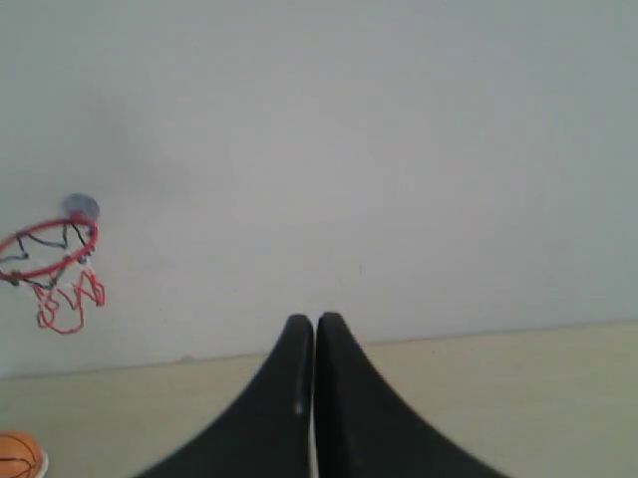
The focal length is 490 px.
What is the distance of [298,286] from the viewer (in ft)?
1.991

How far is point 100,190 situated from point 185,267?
0.131 meters

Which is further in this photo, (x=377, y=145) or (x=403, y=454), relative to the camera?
(x=377, y=145)

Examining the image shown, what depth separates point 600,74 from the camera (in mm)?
506

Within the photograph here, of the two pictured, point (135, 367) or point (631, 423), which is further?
point (135, 367)

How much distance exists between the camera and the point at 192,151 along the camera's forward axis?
539 mm

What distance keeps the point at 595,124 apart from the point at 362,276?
0.304 metres

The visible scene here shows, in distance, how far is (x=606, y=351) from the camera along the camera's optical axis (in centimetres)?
58.1

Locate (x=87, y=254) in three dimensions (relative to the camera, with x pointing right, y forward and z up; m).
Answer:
(-0.268, 0.577, -0.042)

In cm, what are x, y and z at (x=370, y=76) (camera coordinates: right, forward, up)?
(5.4, 50.6, 14.7)

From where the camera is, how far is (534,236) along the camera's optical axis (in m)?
0.579

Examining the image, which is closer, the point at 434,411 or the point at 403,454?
the point at 403,454

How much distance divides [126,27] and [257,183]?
0.203 m

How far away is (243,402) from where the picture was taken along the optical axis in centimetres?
7.8

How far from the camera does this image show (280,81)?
1.667ft

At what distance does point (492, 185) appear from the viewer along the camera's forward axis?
55.3 cm

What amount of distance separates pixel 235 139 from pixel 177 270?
18.2cm
